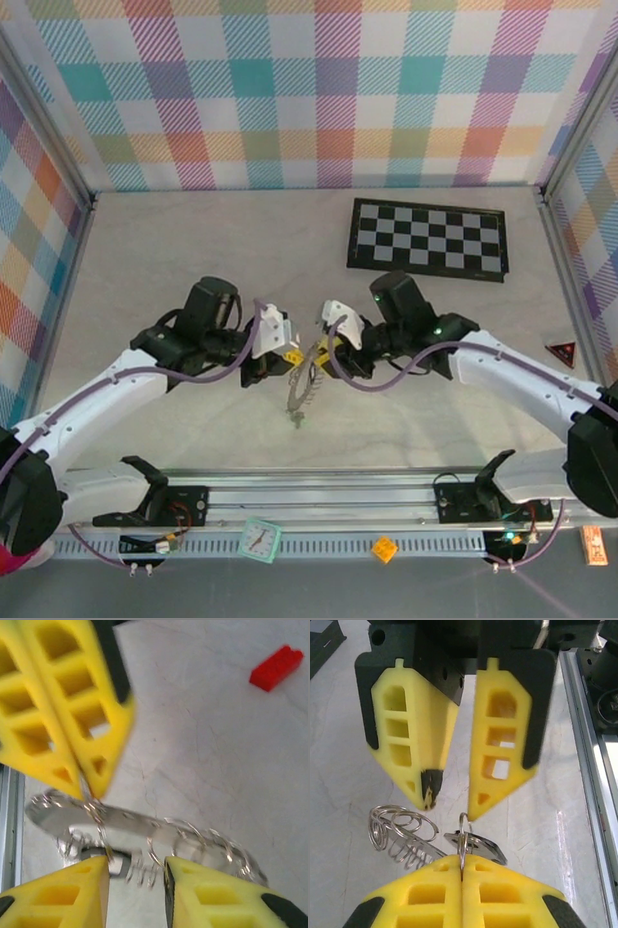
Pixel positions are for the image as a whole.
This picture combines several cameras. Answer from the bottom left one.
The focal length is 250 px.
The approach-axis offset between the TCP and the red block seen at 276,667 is 277 millimeters.
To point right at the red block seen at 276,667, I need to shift 180 millimeters right and 55 millimeters up.
